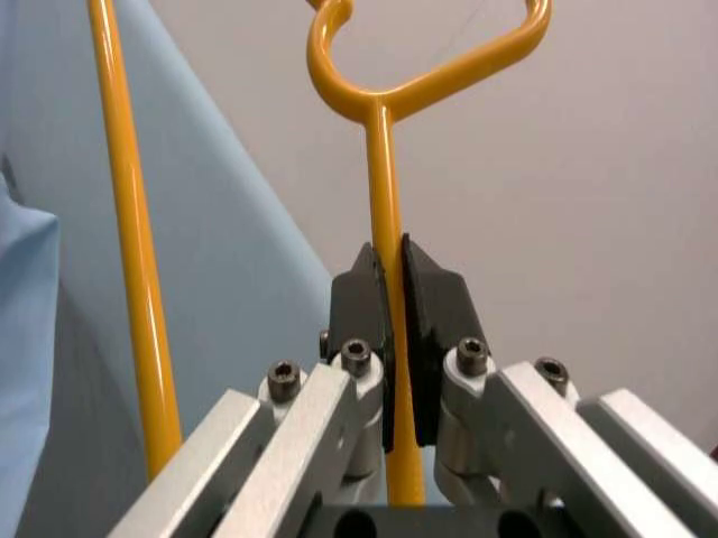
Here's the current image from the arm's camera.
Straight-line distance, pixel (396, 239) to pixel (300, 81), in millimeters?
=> 737 mm
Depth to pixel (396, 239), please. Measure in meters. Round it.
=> 0.13 m
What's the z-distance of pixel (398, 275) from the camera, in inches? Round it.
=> 5 in
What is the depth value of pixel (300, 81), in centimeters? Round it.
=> 79 cm
